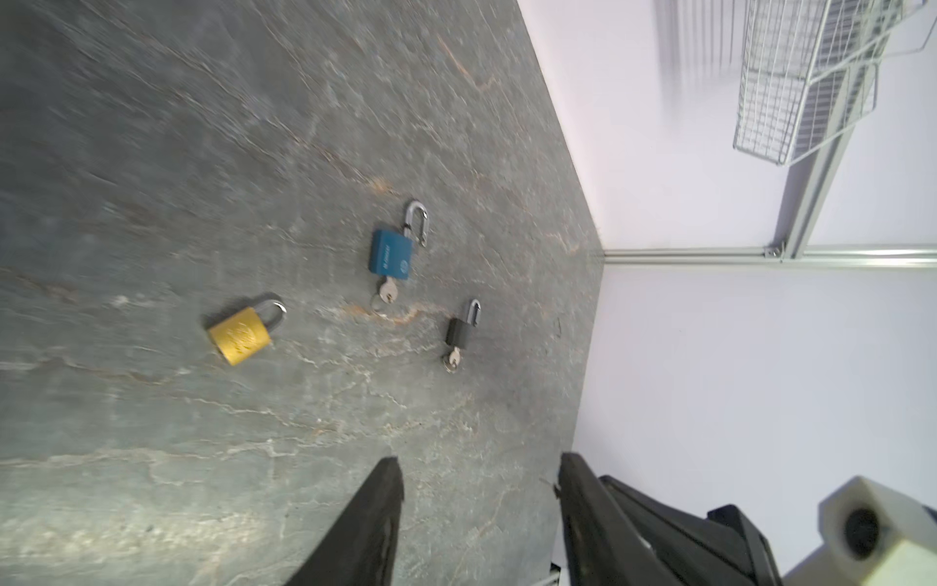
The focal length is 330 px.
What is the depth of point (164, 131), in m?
0.170
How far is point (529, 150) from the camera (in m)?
0.506
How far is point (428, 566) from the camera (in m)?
0.356
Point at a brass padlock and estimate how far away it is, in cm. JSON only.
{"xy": [242, 334], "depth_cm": 19.3}
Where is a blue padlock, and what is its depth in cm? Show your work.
Location: (392, 247)
Opposite edges: (373, 235), (411, 257)
Size in the image = √((411 - 373)² + (257 - 235)²) = 44 px
True size ≈ 3.7 cm
Distance = focal length · true size / size in the image = 330 · 3.7 / 44 = 27.8 cm
